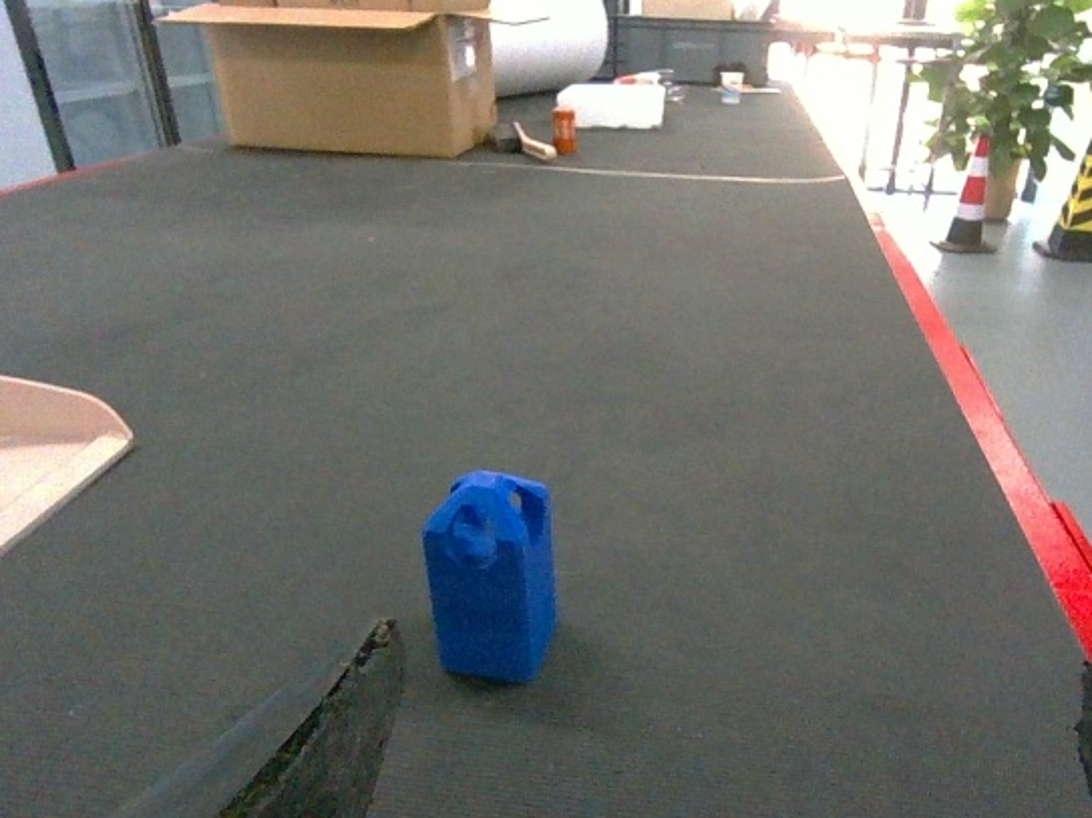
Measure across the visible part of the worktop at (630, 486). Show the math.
Real size ≈ 58.7 cm
Edges: (93, 486), (998, 486)
Size in the image = 998 - 93 = 905 px
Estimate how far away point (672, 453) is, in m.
0.563
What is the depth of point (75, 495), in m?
0.493
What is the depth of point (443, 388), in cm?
64.5
